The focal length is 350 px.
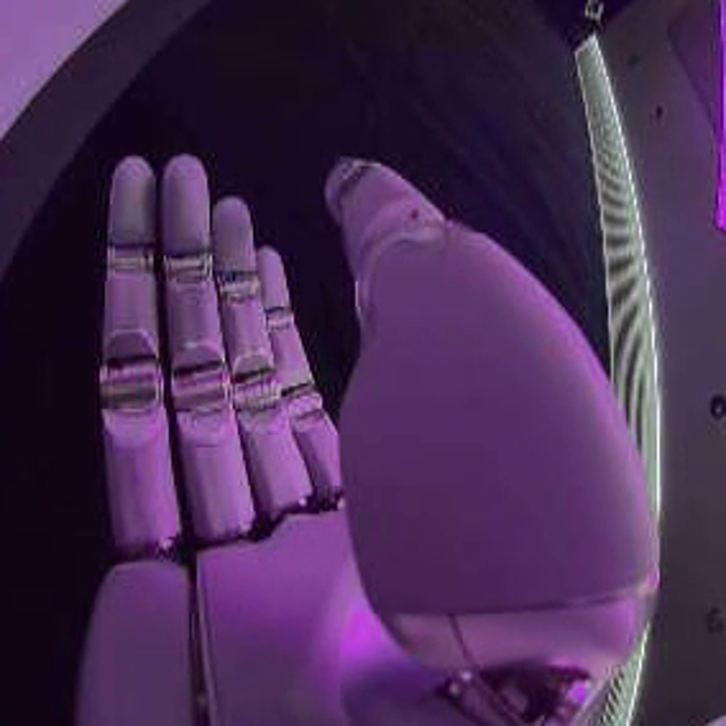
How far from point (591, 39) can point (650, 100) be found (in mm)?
937

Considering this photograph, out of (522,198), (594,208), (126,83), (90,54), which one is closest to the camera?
(90,54)

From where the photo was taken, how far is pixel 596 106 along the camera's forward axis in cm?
168.5

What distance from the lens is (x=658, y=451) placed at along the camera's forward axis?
3.399ft

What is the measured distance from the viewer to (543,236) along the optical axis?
1.087m

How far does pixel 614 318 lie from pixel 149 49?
1.735 meters

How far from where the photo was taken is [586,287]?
1.227 metres

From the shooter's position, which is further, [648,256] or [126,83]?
[648,256]

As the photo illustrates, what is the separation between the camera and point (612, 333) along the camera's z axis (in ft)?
4.286

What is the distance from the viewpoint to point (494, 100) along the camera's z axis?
1057 millimetres

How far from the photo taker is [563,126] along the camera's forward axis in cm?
140.8

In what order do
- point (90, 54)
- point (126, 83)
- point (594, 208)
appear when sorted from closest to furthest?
point (90, 54) → point (126, 83) → point (594, 208)

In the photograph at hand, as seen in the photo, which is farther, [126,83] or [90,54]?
[126,83]

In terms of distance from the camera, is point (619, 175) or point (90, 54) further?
point (619, 175)

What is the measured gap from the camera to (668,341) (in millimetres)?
1104

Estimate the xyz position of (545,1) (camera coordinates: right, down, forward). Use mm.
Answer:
(1429, -2197, 1815)

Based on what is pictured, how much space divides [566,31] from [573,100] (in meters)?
0.985

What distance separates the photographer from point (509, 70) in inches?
47.00

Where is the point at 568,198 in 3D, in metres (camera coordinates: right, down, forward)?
(0.902, -0.555, 1.265)

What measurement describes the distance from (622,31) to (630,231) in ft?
5.141

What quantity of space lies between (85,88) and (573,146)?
1.954 m

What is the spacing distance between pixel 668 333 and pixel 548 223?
68.7 centimetres

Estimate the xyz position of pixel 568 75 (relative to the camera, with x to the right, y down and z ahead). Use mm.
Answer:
(1386, -1499, 1709)
